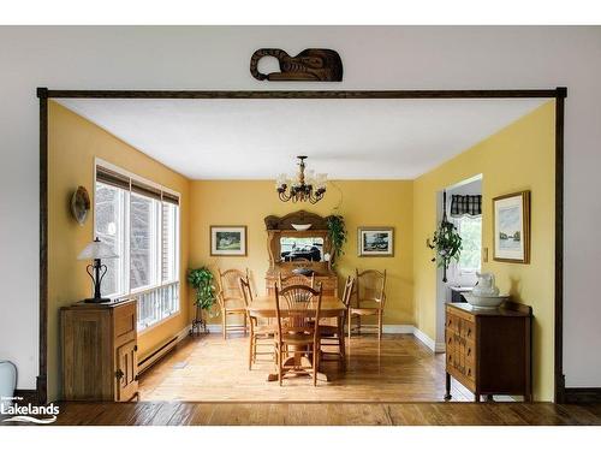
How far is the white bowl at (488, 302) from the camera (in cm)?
375.8
